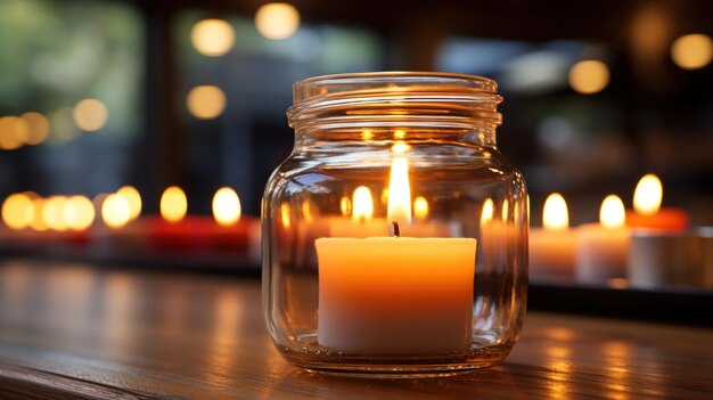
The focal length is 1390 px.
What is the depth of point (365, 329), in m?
0.423
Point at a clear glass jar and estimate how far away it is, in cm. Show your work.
Location: (394, 228)
Opposite edges: (392, 374), (399, 73)
Span in the image = sqrt((399 - 392)**2 + (374 - 73)**2) = 301 px
True span ~ 9.8 cm
Depth = focal length * true span / span in the image = 1390 * 9.8 / 301 = 45.3 cm
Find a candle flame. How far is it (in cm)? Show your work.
Location: (399, 192)
Opposite edges: (399, 156), (400, 221)
Span in the image = sqrt((400 - 399)**2 + (221 - 156)**2) = 65 px
True span ~ 2.1 cm
Depth = focal length * true span / span in the image = 1390 * 2.1 / 65 = 44.9 cm
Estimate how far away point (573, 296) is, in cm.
64.8
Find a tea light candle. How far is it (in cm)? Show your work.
Location: (395, 286)
Opposite edges: (318, 318), (473, 261)
Span in the image = sqrt((473 - 318)**2 + (318 - 261)**2) = 165 px
True span ~ 5.1 cm
Depth = focal length * true span / span in the image = 1390 * 5.1 / 165 = 43.0 cm
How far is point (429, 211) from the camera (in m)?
0.473
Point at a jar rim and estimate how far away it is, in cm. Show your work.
Location: (394, 100)
Opposite edges: (294, 100), (501, 98)
Span in the image = sqrt((501 - 294)**2 + (100 - 98)**2) = 207 px
True span ~ 6.6 cm
Depth = focal length * true span / span in the image = 1390 * 6.6 / 207 = 44.3 cm
